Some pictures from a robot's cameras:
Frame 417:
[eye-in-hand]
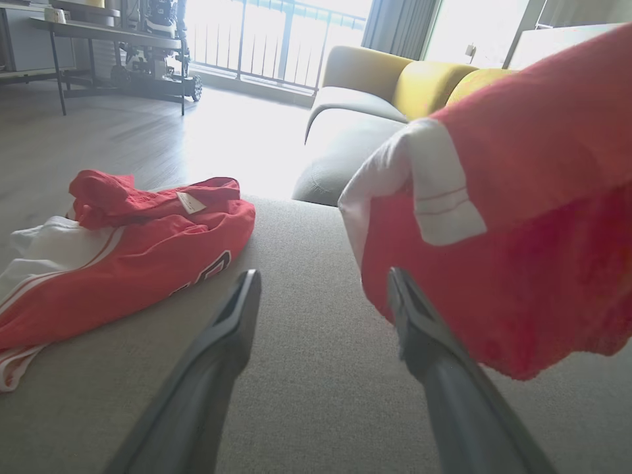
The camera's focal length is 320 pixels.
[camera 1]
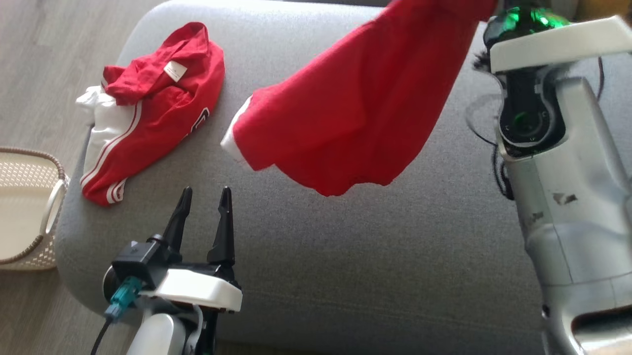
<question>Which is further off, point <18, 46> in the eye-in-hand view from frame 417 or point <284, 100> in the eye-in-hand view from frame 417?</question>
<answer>point <284, 100> in the eye-in-hand view from frame 417</answer>
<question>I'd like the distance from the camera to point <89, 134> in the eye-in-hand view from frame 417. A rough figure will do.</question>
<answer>1.5 meters</answer>
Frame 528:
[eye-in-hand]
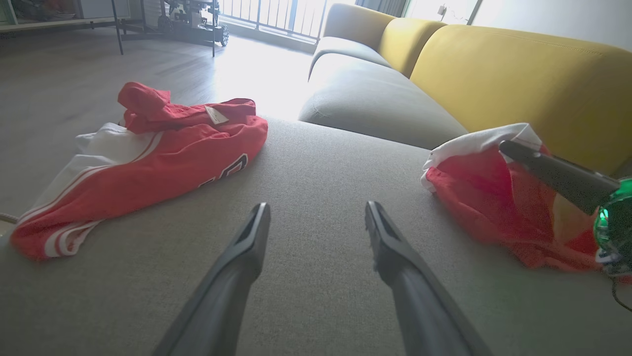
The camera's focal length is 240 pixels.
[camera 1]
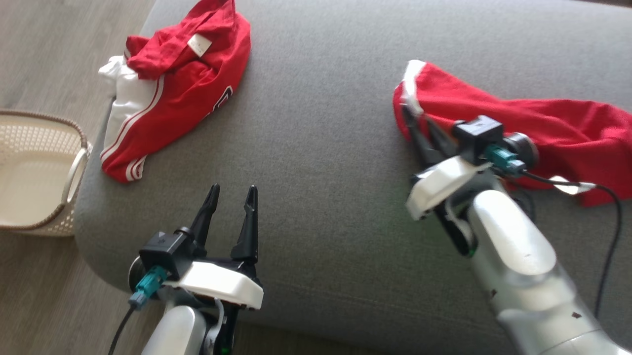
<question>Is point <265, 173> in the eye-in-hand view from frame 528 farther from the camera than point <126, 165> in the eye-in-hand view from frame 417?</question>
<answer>no</answer>
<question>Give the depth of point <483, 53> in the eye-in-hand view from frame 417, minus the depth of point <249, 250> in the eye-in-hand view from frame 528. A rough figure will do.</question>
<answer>1.6 meters</answer>
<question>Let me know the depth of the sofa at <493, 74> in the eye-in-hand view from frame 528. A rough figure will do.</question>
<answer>0.8 meters</answer>
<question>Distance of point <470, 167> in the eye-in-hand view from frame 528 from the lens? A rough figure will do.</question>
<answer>0.3 meters</answer>
